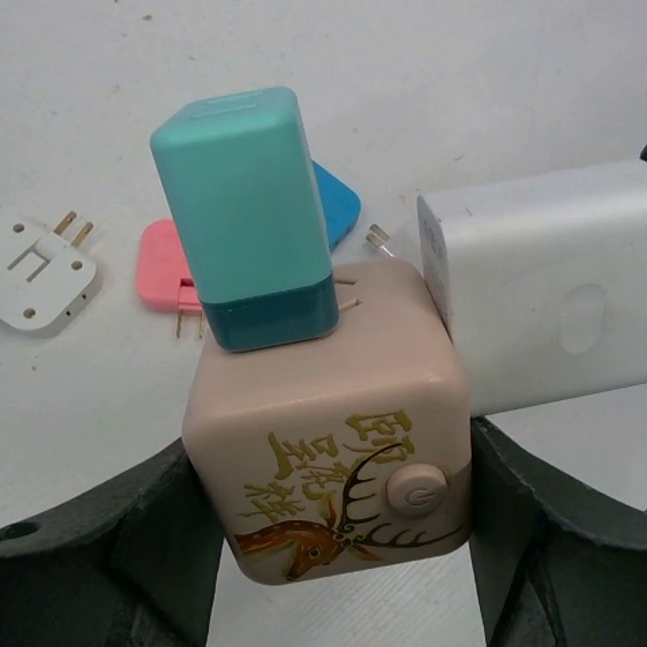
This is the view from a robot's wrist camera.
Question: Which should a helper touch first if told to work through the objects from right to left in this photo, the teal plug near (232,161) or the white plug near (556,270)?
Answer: the white plug

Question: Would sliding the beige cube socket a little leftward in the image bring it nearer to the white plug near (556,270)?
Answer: no

